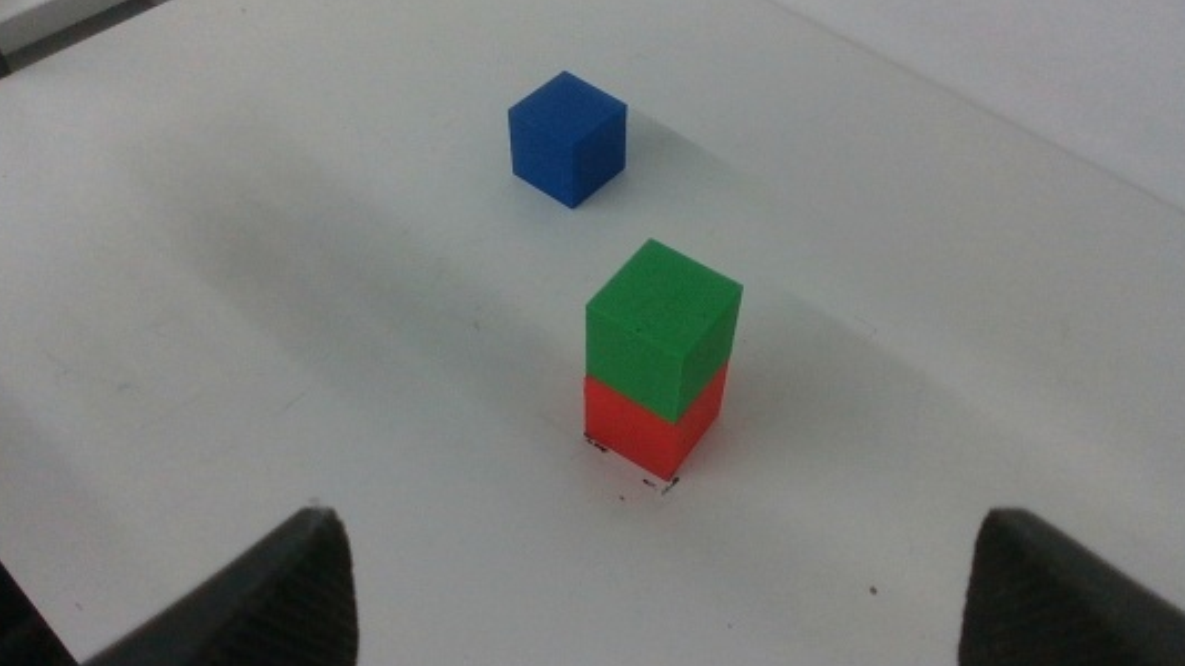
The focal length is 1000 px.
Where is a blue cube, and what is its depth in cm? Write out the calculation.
Pixel: (569, 118)
Opposite edges: (537, 187), (596, 88)
Apparent span = sqrt((596 - 537)^2 + (187 - 88)^2) = 115 px
Real span ≈ 6.9 cm
Depth = focal length * real span / apparent span = 1000 * 6.9 / 115 = 60.0 cm
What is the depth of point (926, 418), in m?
0.52
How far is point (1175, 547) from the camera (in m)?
0.48
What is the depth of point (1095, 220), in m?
0.63
